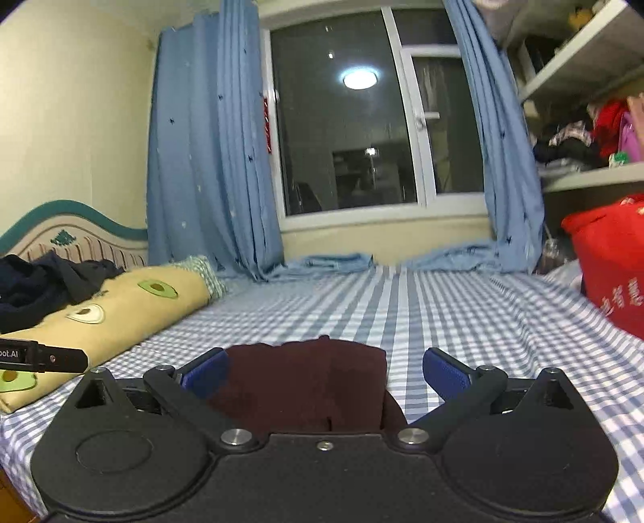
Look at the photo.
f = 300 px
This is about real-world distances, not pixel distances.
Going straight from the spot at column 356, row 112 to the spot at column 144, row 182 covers five feet.
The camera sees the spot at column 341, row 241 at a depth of five feet.
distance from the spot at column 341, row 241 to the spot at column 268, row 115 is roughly three feet
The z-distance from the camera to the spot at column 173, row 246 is six feet.
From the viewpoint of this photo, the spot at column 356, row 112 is five feet away.
